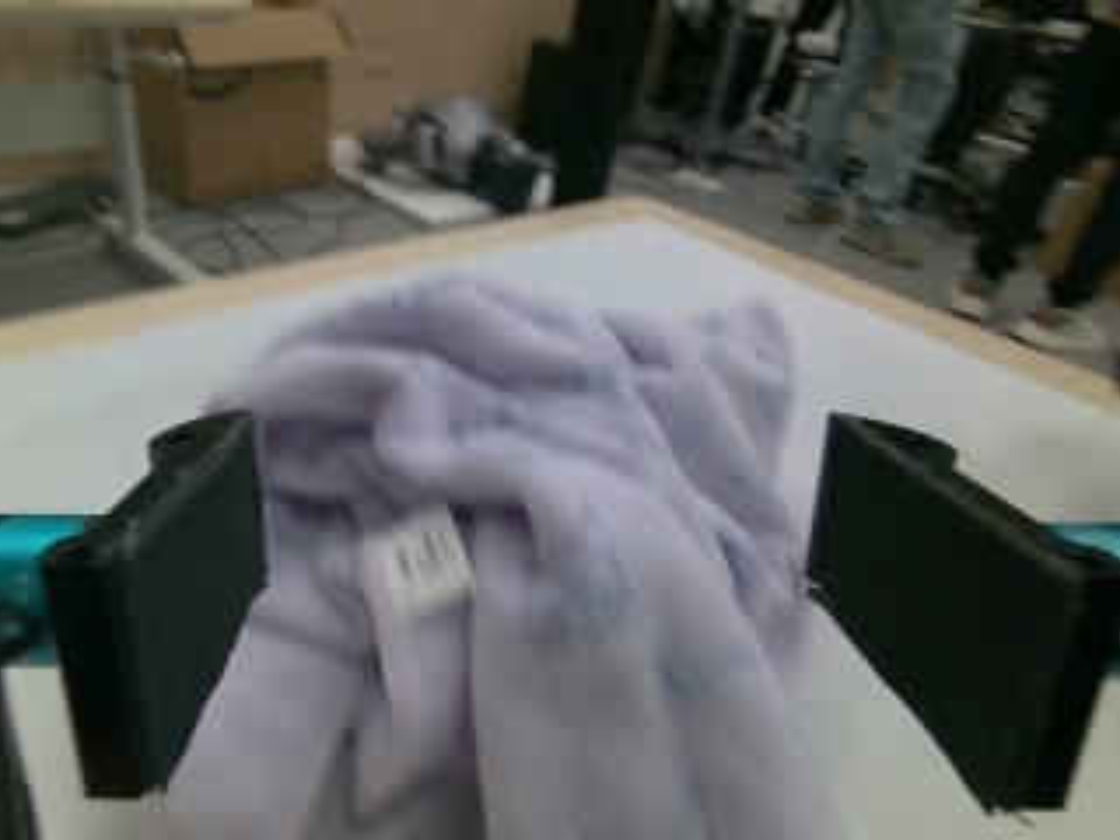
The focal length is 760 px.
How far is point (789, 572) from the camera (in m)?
0.22
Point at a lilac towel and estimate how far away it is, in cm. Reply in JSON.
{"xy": [568, 708], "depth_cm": 14.6}
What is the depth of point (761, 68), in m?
3.49
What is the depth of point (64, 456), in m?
0.28
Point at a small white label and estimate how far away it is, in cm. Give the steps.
Location: (418, 547)
Edges: (387, 575), (460, 549)
Apparent size = √((460 − 387)² + (575 − 549)²) = 77 px
Physical size ≈ 1.7 cm
Depth = focal length × physical size ÷ apparent size = 760 × 1.7 ÷ 77 = 16.8 cm
